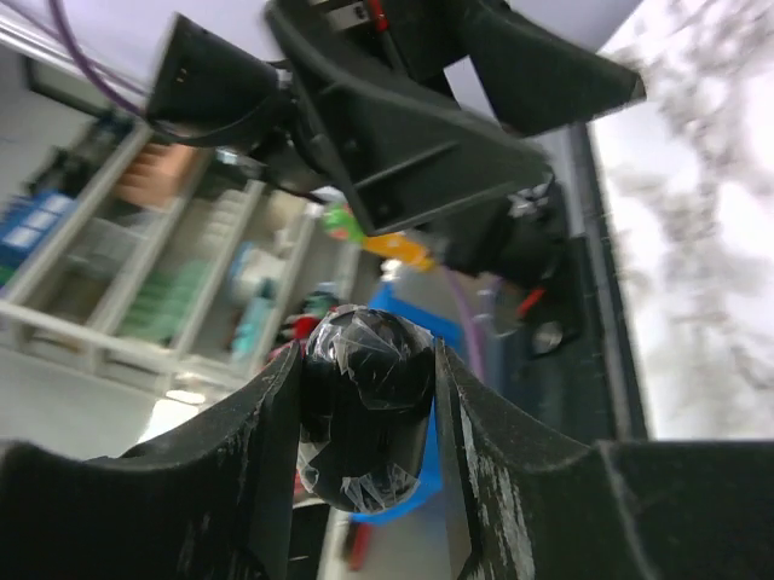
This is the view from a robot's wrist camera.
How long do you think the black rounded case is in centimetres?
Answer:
5.9 cm
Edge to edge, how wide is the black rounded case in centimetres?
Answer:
2.5 cm
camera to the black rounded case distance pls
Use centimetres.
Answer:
12.7 cm
